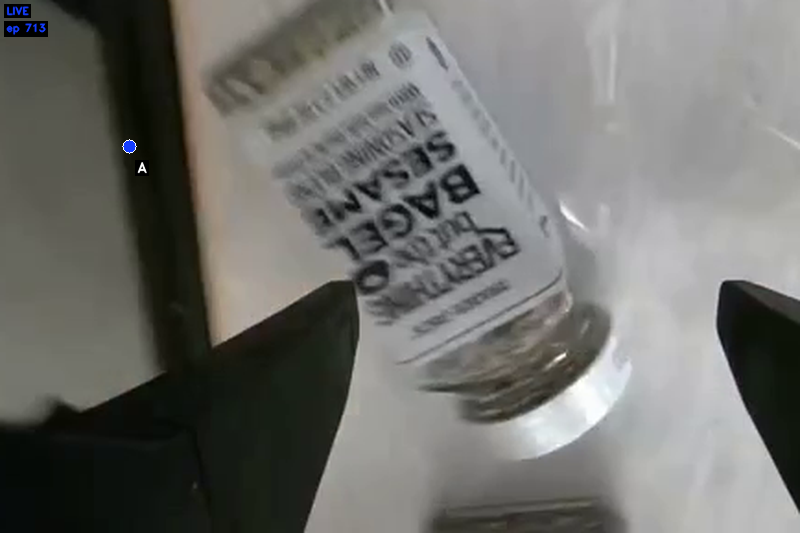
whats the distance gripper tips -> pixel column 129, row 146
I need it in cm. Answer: 13.2 centimeters
